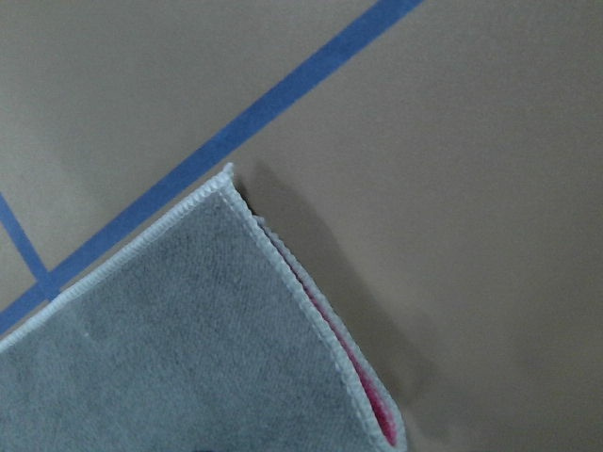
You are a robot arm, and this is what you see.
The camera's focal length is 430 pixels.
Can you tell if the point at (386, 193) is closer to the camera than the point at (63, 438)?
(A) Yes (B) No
A
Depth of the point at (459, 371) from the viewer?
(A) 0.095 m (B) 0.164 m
B
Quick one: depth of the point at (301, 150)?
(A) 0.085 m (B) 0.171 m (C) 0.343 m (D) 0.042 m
B
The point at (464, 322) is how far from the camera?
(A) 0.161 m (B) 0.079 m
A
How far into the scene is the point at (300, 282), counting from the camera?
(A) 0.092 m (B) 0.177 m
B
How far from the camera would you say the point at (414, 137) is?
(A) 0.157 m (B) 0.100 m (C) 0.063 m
A
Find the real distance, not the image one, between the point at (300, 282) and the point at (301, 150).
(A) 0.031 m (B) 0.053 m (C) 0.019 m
B
